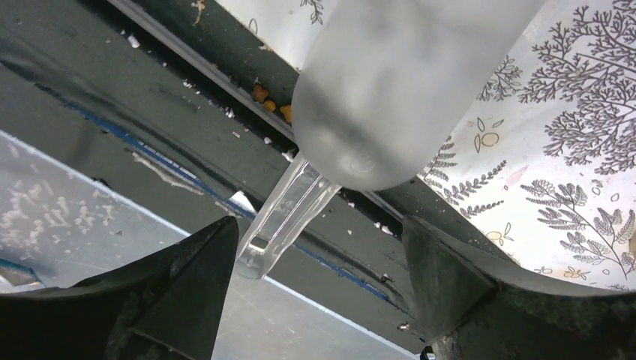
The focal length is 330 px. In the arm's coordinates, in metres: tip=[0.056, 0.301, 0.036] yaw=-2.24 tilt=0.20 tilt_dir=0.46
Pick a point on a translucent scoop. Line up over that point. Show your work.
Translucent scoop: pixel (405, 56)
Going straight down, the gripper lands at: (331, 171)
Gap right in the picture ≈ 0.028 m
Gap up in the picture ≈ 0.065 m
Picture right, in the arm's axes = (cos(yaw), sin(yaw)) = (cos(-2.24), sin(-2.24)) = (-0.620, -0.784)
Picture up, in the arm's axes = (-sin(yaw), cos(yaw)) = (0.784, -0.620)
Move = gap right × picture right + gap up × picture up = 0.028 × (-0.620, -0.784) + 0.065 × (0.784, -0.620) = (0.034, -0.062) m
Goal = tip + move = (0.056, 0.301) + (0.034, -0.062) = (0.090, 0.239) m
Distance to move = √(0.034² + (-0.062)²) = 0.071 m
Already lined up (within 0.02 m)? 0.071 ≥ 0.02, so no
